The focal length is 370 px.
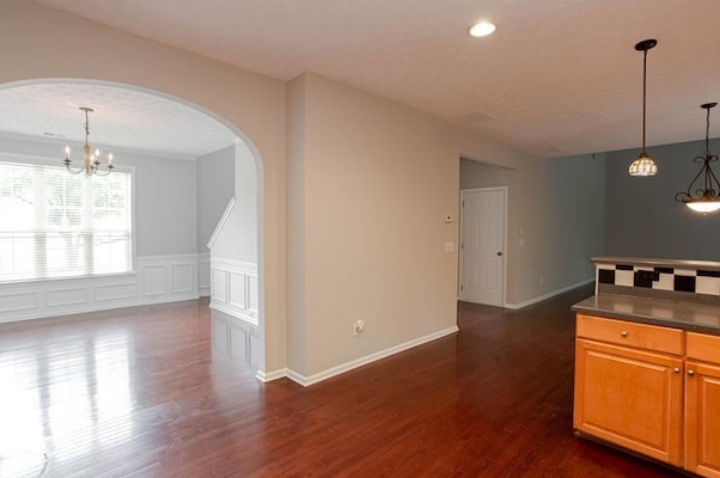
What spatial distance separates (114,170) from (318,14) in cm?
587

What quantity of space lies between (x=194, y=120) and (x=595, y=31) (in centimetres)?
458

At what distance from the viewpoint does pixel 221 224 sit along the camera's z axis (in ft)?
19.9

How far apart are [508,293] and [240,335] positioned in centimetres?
439

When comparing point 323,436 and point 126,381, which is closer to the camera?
point 323,436

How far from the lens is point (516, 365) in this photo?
12.5 ft

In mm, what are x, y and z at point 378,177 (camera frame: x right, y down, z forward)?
(198, -648, 3929)

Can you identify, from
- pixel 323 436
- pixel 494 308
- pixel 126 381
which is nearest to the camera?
pixel 323 436

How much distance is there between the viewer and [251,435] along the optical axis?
2.56 metres

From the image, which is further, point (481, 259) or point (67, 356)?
point (481, 259)

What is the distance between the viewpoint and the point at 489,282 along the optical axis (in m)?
6.63

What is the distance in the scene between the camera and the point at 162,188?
7.24 m

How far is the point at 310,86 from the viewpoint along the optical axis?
3.33m

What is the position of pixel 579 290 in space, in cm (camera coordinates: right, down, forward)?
(473, 112, 794)

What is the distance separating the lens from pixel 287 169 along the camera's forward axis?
11.6ft

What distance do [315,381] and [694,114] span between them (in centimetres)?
529

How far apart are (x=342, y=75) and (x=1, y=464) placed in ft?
11.8

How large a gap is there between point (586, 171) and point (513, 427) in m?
7.69

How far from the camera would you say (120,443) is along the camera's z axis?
8.09ft

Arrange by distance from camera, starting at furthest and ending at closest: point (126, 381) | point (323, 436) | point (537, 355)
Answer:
point (537, 355) → point (126, 381) → point (323, 436)

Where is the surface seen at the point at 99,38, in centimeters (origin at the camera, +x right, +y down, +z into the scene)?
(-175, -135, 256)

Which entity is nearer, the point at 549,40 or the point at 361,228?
the point at 549,40

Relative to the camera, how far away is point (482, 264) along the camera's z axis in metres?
6.72
